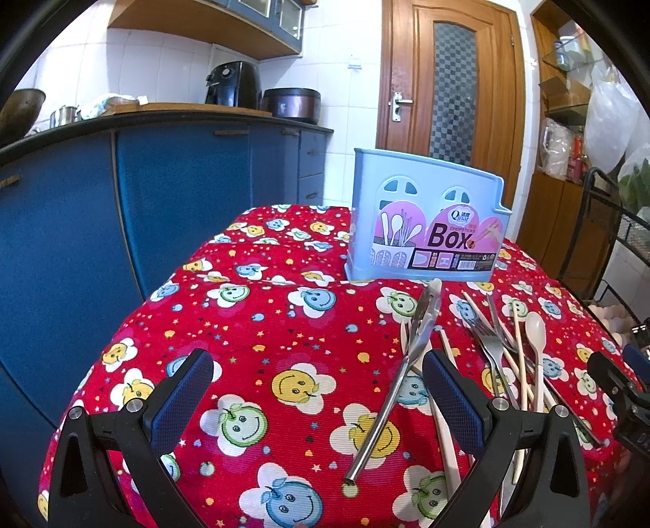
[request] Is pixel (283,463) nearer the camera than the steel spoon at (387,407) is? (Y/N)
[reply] Y
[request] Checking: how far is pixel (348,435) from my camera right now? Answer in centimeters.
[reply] 11.6cm
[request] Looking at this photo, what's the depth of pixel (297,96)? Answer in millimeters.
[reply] 994mm
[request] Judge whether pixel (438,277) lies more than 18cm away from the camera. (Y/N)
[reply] Y
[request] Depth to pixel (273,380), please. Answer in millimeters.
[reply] 147mm
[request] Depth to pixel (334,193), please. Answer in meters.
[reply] 1.491m
